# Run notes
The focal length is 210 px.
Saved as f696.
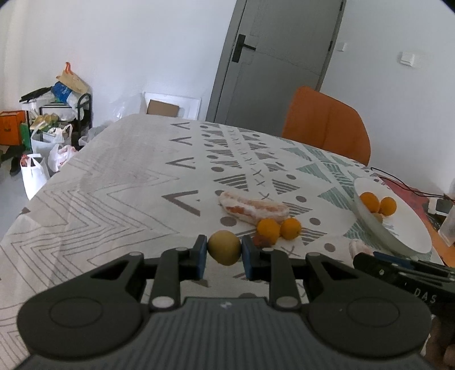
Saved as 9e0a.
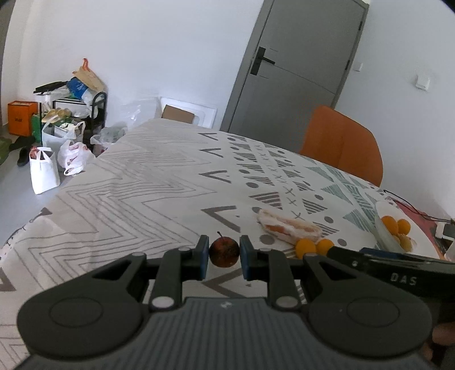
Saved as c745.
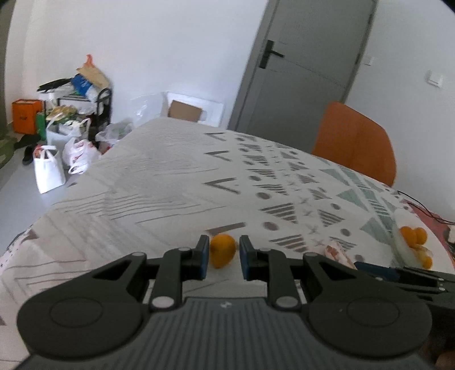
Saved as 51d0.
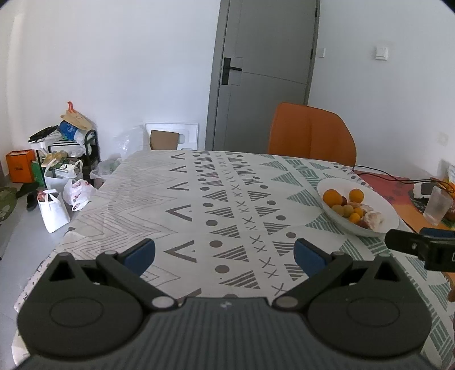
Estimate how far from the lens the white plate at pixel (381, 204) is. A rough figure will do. ~40 cm
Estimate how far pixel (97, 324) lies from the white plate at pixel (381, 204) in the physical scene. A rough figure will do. ~54 cm
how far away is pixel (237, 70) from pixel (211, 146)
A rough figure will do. ~71 cm
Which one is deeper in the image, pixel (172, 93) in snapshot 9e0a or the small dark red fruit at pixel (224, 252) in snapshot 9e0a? Pixel (172, 93) in snapshot 9e0a
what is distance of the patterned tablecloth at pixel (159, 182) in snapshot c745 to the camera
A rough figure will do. ~24 cm
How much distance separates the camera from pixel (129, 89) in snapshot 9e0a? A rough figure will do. ~143 cm
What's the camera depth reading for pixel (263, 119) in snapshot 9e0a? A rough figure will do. ~164 cm
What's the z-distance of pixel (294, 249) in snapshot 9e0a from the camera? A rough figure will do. ~22 cm
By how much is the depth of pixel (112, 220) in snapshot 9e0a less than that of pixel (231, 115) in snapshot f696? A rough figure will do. 147 cm
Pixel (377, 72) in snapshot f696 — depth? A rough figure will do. ~94 cm
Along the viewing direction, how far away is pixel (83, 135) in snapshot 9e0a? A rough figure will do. ~131 cm
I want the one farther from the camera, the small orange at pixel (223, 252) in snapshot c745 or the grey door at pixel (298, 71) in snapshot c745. The grey door
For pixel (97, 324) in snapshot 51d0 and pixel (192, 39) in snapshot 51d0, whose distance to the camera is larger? Pixel (192, 39) in snapshot 51d0
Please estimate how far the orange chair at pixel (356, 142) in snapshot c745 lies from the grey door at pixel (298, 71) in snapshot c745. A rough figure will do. ~96 cm
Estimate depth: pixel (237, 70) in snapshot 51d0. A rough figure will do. ~153 cm
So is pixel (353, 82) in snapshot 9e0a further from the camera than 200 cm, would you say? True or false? False
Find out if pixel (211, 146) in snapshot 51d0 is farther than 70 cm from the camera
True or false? True
